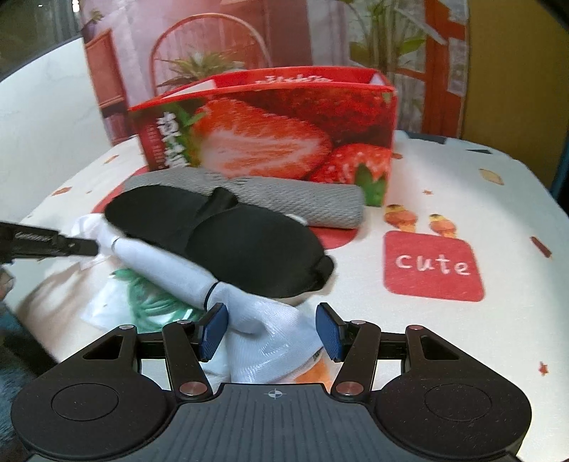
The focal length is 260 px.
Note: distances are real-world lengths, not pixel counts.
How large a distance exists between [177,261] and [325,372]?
13.1 centimetres

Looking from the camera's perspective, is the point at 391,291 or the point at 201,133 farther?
the point at 201,133

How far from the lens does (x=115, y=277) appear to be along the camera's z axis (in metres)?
0.224

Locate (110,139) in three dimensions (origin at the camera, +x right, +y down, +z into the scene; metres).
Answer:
(-0.716, -0.481, 0.940)

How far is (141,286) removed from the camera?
0.208 meters

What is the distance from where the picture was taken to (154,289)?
205 mm

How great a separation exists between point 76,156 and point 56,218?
0.940 metres

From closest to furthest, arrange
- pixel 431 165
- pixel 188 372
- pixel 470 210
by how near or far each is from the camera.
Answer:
1. pixel 188 372
2. pixel 470 210
3. pixel 431 165

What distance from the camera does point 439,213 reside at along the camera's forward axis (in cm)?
26.1

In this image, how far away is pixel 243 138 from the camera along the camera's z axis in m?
0.269

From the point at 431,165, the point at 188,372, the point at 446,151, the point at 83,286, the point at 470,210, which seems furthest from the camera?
the point at 446,151

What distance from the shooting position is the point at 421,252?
220 mm

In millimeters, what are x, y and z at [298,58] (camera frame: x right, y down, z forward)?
(65, -499, 566)

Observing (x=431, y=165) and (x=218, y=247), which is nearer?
(x=218, y=247)

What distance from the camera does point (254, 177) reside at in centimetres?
28.7

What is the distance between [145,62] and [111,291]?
2.801 ft

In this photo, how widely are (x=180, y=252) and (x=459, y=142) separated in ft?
1.922

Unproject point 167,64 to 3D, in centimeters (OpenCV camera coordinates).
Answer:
(-34.2, -59.2, 65.8)

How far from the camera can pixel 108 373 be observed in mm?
55

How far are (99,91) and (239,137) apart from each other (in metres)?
0.994

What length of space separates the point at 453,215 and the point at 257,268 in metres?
0.234

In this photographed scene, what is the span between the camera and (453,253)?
214 mm

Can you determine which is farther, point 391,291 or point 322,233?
point 322,233
